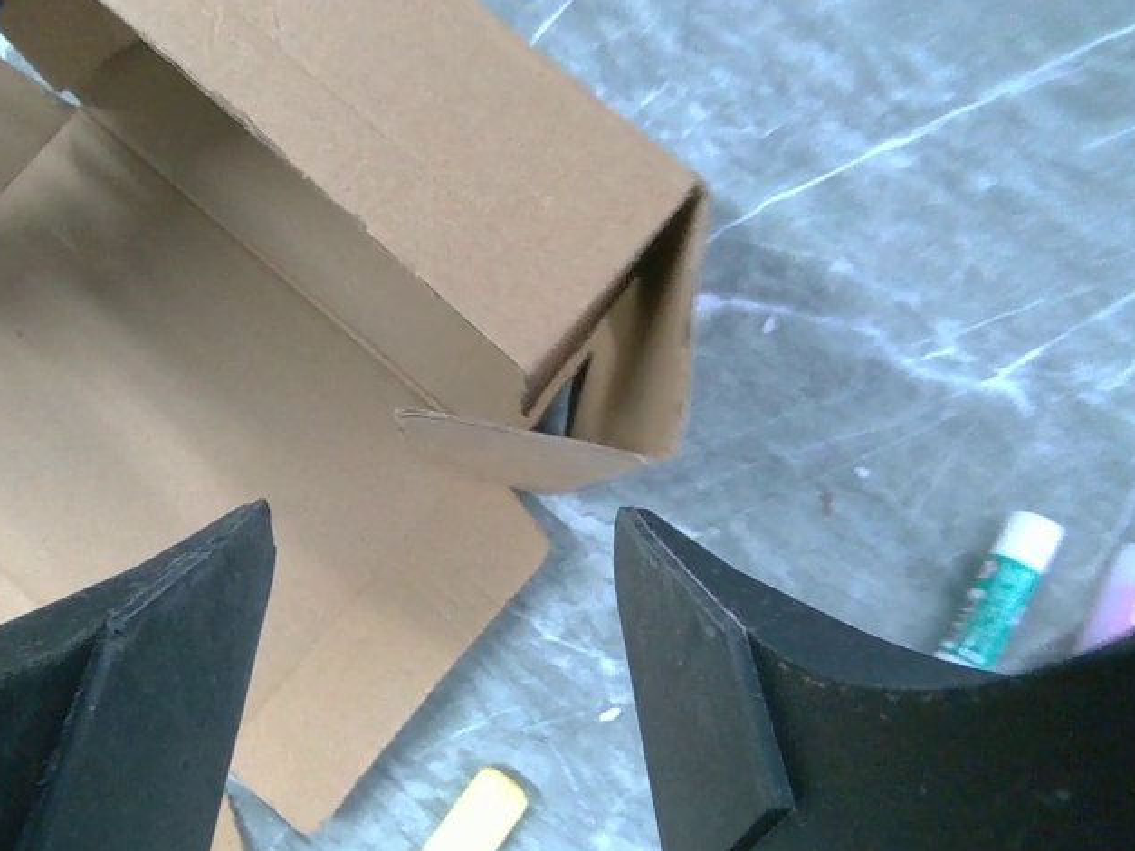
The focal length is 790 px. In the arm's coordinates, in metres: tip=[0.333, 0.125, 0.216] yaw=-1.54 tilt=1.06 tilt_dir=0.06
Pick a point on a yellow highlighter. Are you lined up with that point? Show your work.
Yellow highlighter: at (489, 808)
Where the gripper would land if lowered straight down: (488, 558)
Gap right in the picture ≈ 0.000 m
Gap up in the picture ≈ -0.104 m
Picture right, in the arm's axes = (cos(yaw), sin(yaw)) = (cos(-1.54), sin(-1.54)) = (0.031, -1.000)
Picture up, in the arm's axes = (-sin(yaw), cos(yaw)) = (1.000, 0.031)
Move = gap right · picture right + gap up · picture up = 0.000 · (0.031, -1.000) + (-0.104) · (1.000, 0.031) = (-0.104, -0.003) m
Target = tip + move = (0.333, 0.125) + (-0.104, -0.003) = (0.229, 0.122) m
Distance to move = √((-0.104)² + (-0.003)²) = 0.104 m
Lined up (within 0.02 m)? 0.104 ≥ 0.02, so no
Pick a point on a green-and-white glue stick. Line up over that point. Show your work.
Green-and-white glue stick: at (1027, 542)
Where the gripper would land if lowered straight down: (488, 558)
Gap right in the picture ≈ 0.224 m
Gap up in the picture ≈ 0.004 m
Picture right, in the arm's axes = (cos(yaw), sin(yaw)) = (cos(-1.54), sin(-1.54)) = (0.031, -1.000)
Picture up, in the arm's axes = (-sin(yaw), cos(yaw)) = (1.000, 0.031)
Move = gap right · picture right + gap up · picture up = 0.224 · (0.031, -1.000) + 0.004 · (1.000, 0.031) = (0.011, -0.224) m
Target = tip + move = (0.333, 0.125) + (0.011, -0.224) = (0.344, -0.099) m
Distance to move = √(0.011² + (-0.224)²) = 0.224 m
Lined up before the move (within 0.02 m)? 0.224 ≥ 0.02, so no
